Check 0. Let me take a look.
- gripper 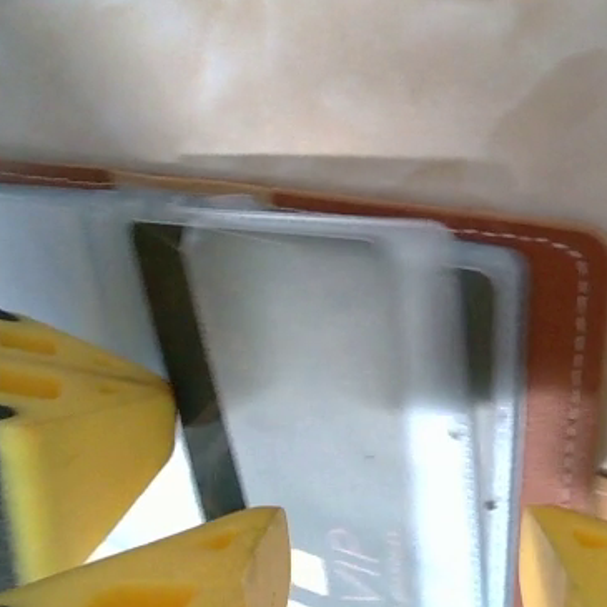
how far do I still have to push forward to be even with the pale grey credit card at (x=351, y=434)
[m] 0.026 metres
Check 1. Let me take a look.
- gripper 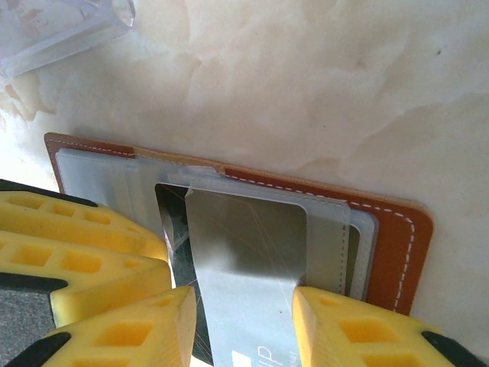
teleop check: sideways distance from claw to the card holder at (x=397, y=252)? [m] right 0.038 metres
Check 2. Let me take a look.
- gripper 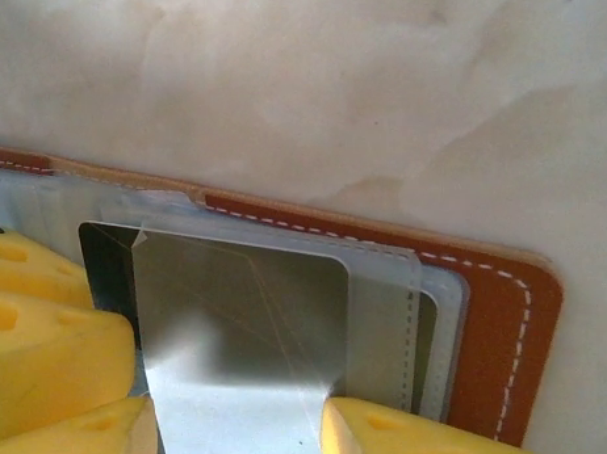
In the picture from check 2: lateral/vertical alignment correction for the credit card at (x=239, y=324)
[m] left 0.001 metres, up 0.015 metres
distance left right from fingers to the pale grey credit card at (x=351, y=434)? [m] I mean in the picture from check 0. left 0.009 metres
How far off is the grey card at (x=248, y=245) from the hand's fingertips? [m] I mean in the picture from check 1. 0.017 metres
